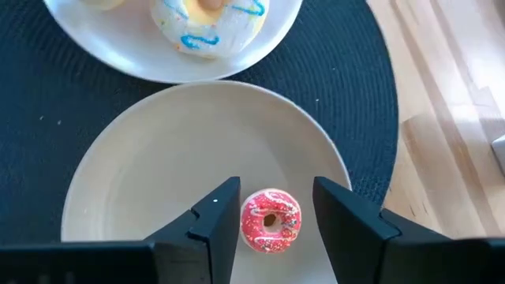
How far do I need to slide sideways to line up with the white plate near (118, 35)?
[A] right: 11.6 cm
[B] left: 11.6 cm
B
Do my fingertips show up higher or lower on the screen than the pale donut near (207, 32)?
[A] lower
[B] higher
A
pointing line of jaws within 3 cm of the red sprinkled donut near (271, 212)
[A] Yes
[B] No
B
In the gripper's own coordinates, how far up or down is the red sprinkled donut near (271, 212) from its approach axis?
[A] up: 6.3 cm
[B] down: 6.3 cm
B
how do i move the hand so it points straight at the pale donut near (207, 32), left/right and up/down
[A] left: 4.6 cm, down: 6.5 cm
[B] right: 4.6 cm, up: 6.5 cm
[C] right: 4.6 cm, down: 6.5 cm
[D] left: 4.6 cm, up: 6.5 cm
D
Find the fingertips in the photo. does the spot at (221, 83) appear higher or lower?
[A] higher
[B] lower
A
